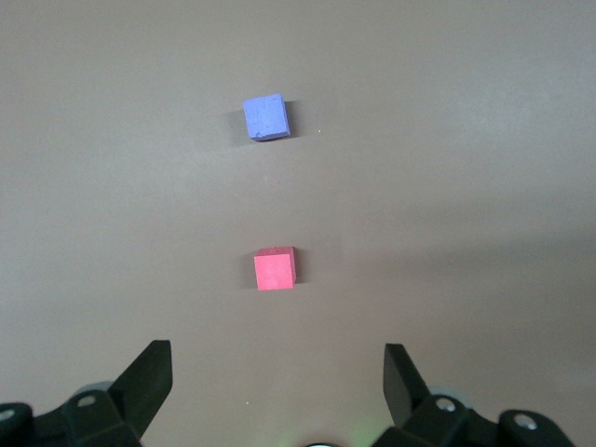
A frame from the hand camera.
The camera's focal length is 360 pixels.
Prompt: I'd like to know the distance between the spot at pixel column 522, row 112 and the pinkish-red cube at column 275, row 270. (Unit: cm) No need to be exact. Write numbers in words.
Response: forty-eight centimetres

Prompt: Check which of the spot at pixel column 355, row 38 and the spot at pixel column 173, row 426 is farther from the camera.
Response: the spot at pixel column 173, row 426

Prompt: Give me the range from the camera to the pinkish-red cube at column 275, row 270. (Unit: cm) No need to be exact. Write numbers in words.
Response: fifty-nine centimetres

Prompt: If I drew a straight line from the spot at pixel column 18, row 60 to the spot at pixel column 0, row 146, how long would it be? (Unit: cm) No need to be exact. Write numbers in words.
Response: sixteen centimetres

